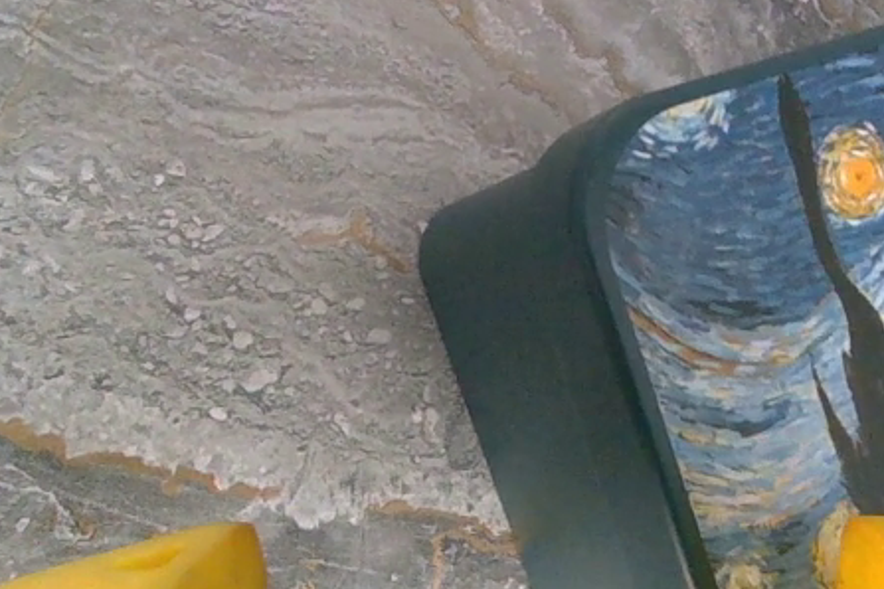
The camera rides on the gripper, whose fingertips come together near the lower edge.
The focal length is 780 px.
The gripper's remaining advance to be level with the starry box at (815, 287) is 0.8 inches.
Getting the TCP in line with the starry box takes 1.3 inches right and 1.1 inches up.
